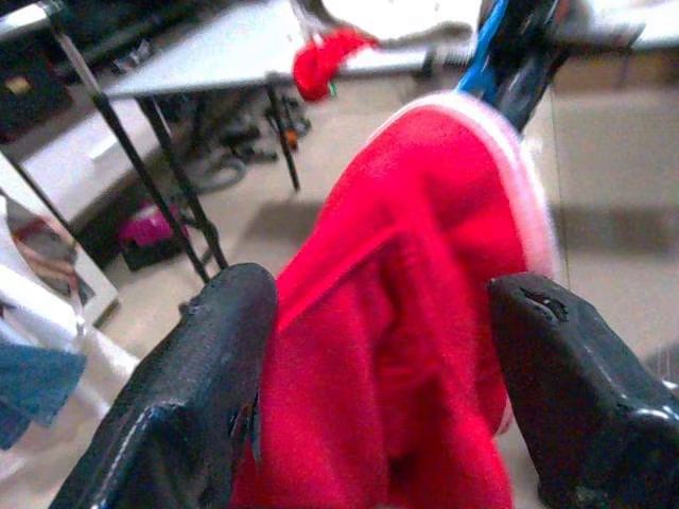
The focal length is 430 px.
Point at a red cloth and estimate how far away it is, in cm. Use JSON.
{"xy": [319, 60], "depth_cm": 82.9}
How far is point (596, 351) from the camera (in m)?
0.065
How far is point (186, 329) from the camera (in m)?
0.069
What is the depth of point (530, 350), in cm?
7.7
